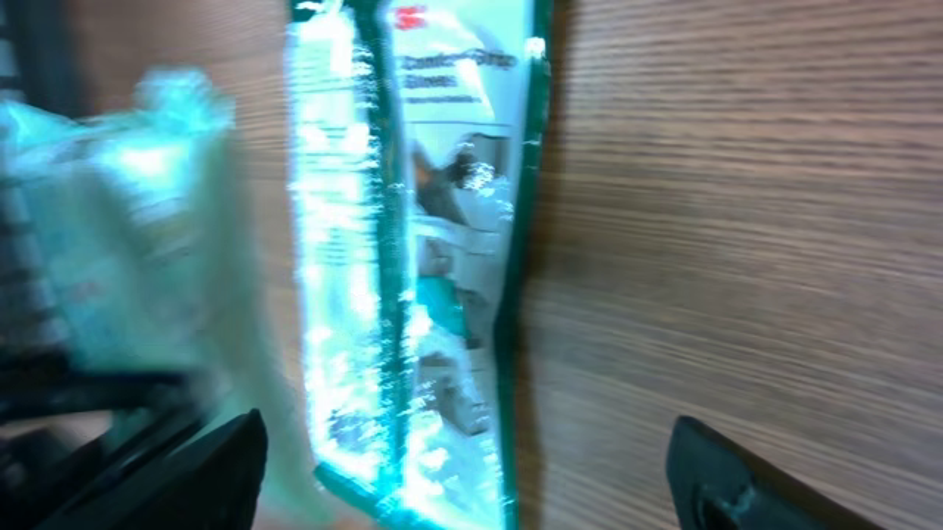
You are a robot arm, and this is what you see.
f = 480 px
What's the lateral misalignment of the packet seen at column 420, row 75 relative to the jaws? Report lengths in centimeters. 1.8 cm to the left.
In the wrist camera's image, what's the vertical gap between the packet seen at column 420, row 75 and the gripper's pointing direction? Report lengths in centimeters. 6.1 cm up.
